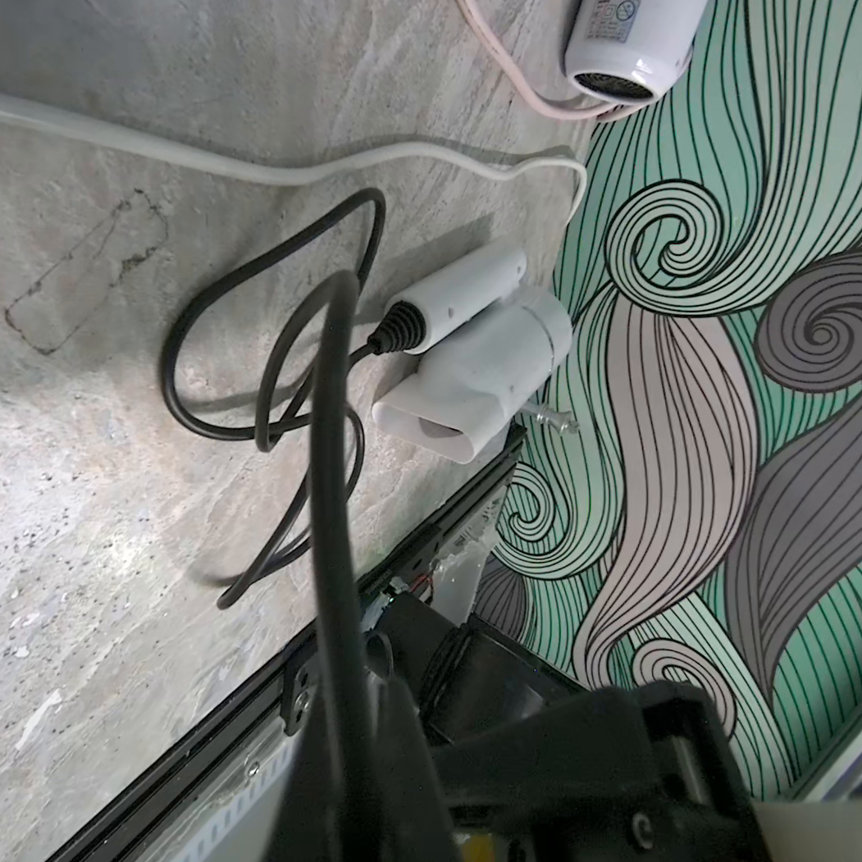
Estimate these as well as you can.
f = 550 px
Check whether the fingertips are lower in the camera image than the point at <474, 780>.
No.

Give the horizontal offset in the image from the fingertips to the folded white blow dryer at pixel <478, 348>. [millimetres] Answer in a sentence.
To line the gripper up with the folded white blow dryer at pixel <478, 348>, it needs to move 72 millimetres right.

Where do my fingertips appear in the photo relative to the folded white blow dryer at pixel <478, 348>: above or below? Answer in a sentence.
In the photo, the fingertips are below the folded white blow dryer at pixel <478, 348>.

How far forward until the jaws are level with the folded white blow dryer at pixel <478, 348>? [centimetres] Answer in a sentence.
To be level with the folded white blow dryer at pixel <478, 348>, the gripper must still advance 24.6 centimetres.

